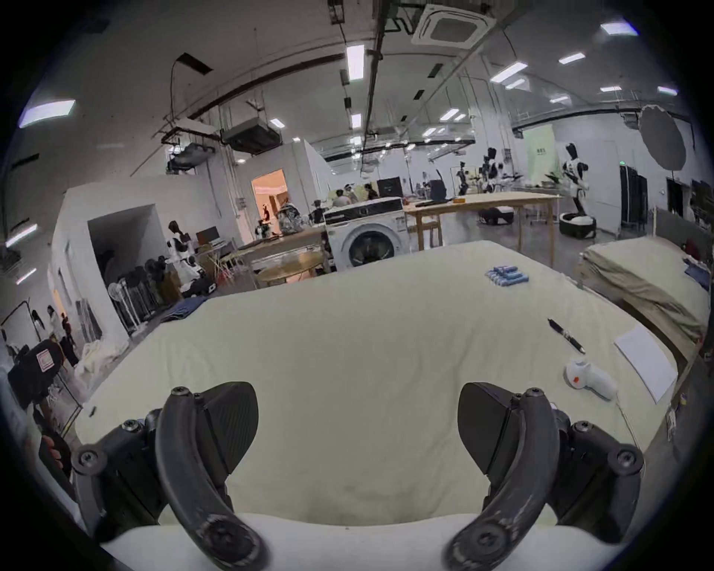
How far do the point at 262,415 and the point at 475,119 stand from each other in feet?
25.469

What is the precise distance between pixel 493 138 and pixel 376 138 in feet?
14.765

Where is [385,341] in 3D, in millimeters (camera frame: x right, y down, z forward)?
(72, 141, 517)

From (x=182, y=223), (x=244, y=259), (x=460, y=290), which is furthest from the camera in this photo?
(x=182, y=223)

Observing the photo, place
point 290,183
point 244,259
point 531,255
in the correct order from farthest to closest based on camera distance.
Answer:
point 290,183 > point 531,255 > point 244,259

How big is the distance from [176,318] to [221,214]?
18.971ft

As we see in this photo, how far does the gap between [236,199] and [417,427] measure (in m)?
6.965

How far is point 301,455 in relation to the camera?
0.279 m

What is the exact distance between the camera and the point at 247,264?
1852 millimetres

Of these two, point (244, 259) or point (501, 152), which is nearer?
point (244, 259)

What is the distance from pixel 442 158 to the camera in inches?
260.43

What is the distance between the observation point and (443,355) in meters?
0.425

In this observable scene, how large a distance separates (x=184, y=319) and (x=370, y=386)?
111.5 centimetres

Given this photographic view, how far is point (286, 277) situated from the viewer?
1.741 m

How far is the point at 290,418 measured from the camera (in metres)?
0.355

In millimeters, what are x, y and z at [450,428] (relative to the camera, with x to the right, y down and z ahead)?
(153, 234, 273)

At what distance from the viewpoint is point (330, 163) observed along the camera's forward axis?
25.086ft

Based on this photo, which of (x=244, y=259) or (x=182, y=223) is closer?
(x=244, y=259)

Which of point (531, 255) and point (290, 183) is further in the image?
point (290, 183)

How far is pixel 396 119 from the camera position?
22.020 ft

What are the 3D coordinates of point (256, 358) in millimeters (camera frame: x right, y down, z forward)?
(-290, 212, 546)

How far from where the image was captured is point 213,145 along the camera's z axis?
14.188ft

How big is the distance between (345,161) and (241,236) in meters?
5.038
